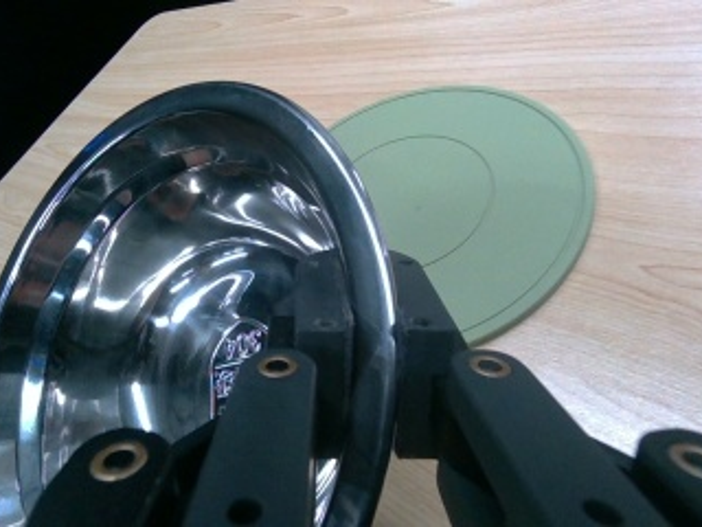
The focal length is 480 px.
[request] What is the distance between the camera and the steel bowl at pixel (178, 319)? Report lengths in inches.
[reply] 6.8 inches
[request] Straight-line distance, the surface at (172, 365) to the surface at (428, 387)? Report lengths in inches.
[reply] 4.7 inches
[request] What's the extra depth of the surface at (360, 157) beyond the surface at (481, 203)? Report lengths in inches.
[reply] 1.8 inches
